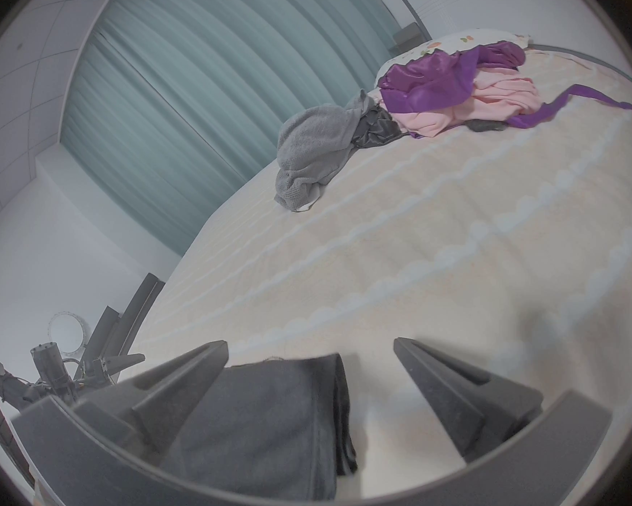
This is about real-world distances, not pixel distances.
Q: distance between the point at (x=264, y=156) and the point at (x=172, y=236)?
Answer:
1.67 meters
which is nearer, the point at (x=178, y=153) or the point at (x=317, y=337)
Answer:
The point at (x=317, y=337)
At what distance from the camera does the point at (x=172, y=236) appear?
Answer:
2.03 meters
Checking: how far is the point at (x=206, y=247) from my camera right now?
Answer:
0.67 meters
